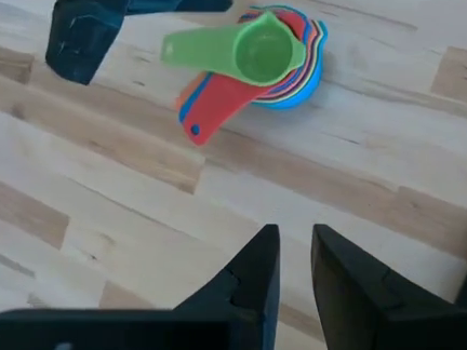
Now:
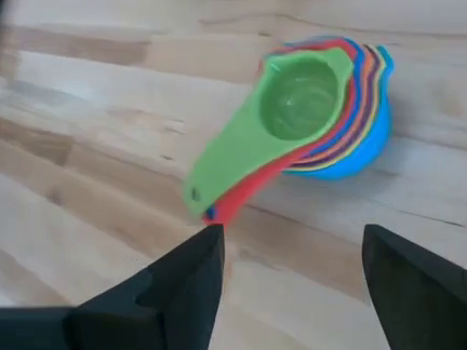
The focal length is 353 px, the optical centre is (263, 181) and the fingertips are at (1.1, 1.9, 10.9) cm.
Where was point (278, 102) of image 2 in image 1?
[247, 51]
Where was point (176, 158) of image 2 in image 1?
[147, 83]
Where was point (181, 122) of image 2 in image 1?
[149, 53]
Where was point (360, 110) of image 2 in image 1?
[305, 66]
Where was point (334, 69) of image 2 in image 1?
[290, 35]
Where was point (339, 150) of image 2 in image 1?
[289, 91]
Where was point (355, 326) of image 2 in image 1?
[294, 210]
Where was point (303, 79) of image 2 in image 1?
[266, 37]
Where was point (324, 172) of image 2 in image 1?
[278, 104]
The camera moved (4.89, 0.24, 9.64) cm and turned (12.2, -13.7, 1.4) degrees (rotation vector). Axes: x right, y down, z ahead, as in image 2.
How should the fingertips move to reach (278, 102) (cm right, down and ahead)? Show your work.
Match in image 1: (247, 51)
Lens distortion: small
Corrected for the turn = (247, 51) rotated by (-12.2, 13.7, -1.4) degrees = (329, 130)
Disparity in x = 329 - 278 = 51 px
Pixels from centre = 329 - 263 = 66 px
Depth = (focal length * move right - pixels from centre * move ahead) / disparity = (353 * 4.89 - 66 * 9.64) / 51 = (1726.17 - 636.24) / 51 = 1089.93 / 51 = 21.4 cm
Right of the camera = (x - centre x) * depth / focal length = (278 - 263) * 21.4 / 353 = 0.9 cm
Down from the camera = (y - centre y) * depth / focal length = (102 - 181) * 21.4 / 353 = -4.8 cm
Offset = (right, down, depth) - fingertips = (0.9, -4.8, 21.4) - (1.1, 1.9, 10.9) = (-0.2, -6.7, 10.5) cm
Between the fingers? no
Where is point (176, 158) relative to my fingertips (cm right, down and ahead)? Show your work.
Match in image 1: (147, 83)
Lens distortion: small
Corrected for the turn = (147, 83) rotated by (-12.2, 13.7, -1.4) degrees = (237, 165)
Disparity in x = 237 - 176 = 61 px
Pixels from centre = 237 - 263 = -26 px
Depth = (focal length * move right - pixels from centre * move ahead) / disparity = (353 * 4.89 - (-26) * 9.64) / 61 = (1726.17 - (-250.64)) / 61 = 1976.81 / 61 = 32.4 cm
Right of the camera = (x - centre x) * depth / focal length = (176 - 263) * 32.4 / 353 = -8.0 cm
Down from the camera = (y - centre y) * depth / focal length = (158 - 181) * 32.4 / 353 = -2.1 cm
Offset = (right, down, depth) - fingertips = (-8.0, -2.1, 32.4) - (1.1, 1.9, 10.9) = (-9.1, -4.0, 21.5) cm
Between the fingers? no
